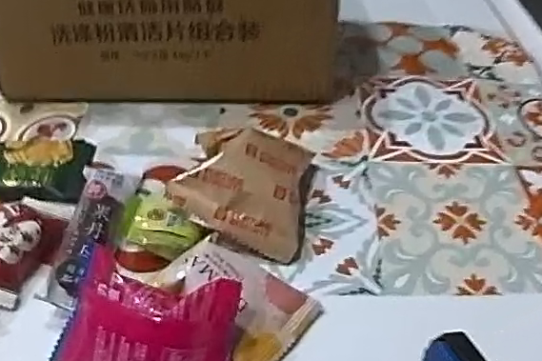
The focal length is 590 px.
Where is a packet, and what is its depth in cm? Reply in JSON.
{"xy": [133, 335], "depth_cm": 21.2}
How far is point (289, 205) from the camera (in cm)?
27.6
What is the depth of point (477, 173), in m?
0.312
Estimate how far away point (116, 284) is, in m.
0.221
